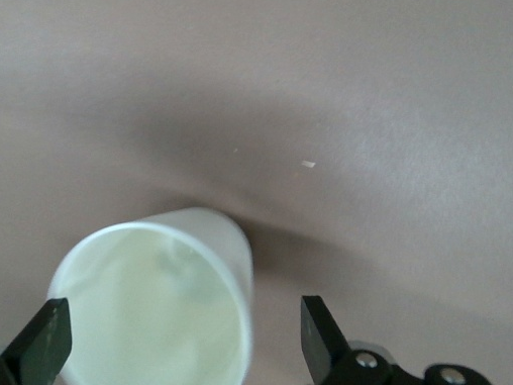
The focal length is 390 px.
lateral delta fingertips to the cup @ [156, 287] Left by 1.8cm.
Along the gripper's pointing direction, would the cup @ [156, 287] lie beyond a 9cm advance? No.
